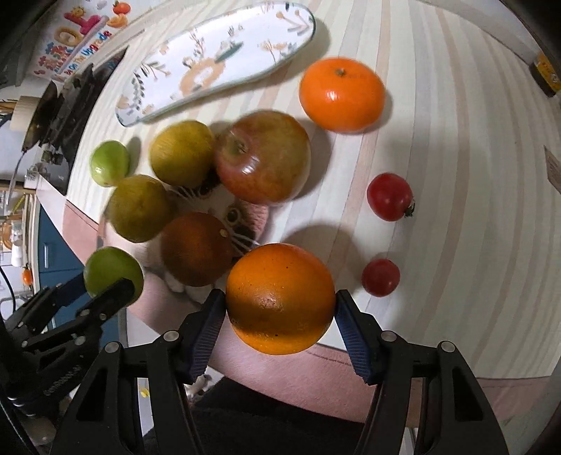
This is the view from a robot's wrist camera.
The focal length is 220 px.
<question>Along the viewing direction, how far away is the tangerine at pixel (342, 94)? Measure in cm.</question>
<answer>10.9 cm</answer>
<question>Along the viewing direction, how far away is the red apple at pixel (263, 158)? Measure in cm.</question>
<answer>10.6 cm</answer>
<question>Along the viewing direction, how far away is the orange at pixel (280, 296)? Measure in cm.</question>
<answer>9.4 cm</answer>
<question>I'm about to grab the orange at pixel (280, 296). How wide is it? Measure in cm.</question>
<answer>5.5 cm</answer>
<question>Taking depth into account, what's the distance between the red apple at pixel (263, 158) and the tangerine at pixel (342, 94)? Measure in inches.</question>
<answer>2.6 in</answer>
